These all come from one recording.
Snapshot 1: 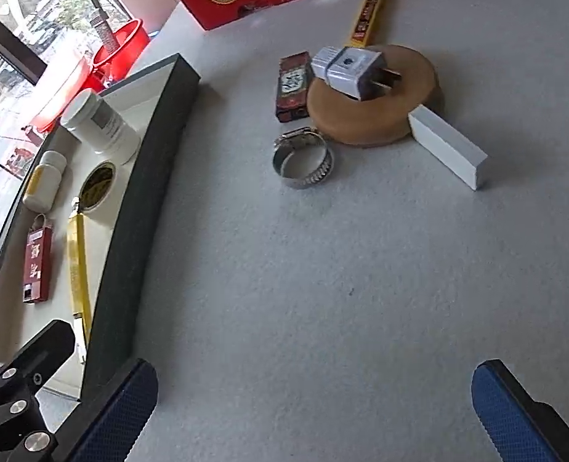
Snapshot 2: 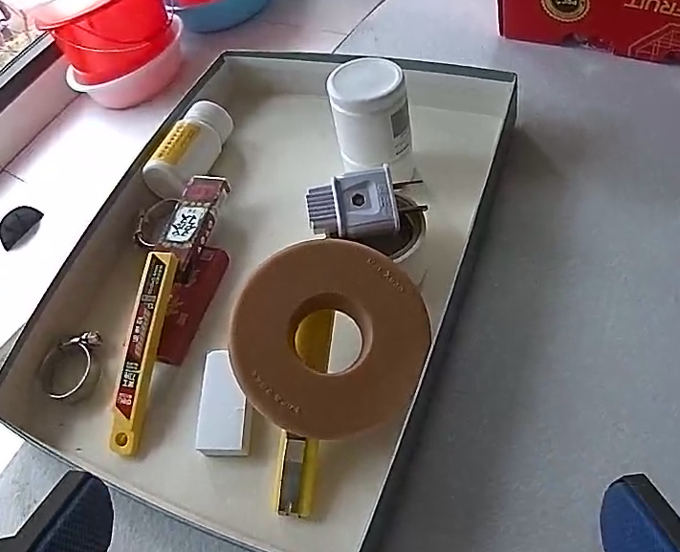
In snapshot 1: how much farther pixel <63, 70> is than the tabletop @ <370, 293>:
0.93 m
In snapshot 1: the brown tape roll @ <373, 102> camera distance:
0.21 m
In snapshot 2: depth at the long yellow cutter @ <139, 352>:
0.27 m
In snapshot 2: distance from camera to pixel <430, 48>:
0.41 m
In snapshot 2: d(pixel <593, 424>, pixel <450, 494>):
0.07 m
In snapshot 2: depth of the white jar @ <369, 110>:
0.28 m
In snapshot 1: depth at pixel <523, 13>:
0.21 m
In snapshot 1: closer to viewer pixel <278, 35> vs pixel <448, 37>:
pixel <448, 37>
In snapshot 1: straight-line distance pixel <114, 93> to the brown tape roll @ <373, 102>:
0.28 m
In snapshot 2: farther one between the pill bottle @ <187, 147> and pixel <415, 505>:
the pill bottle @ <187, 147>
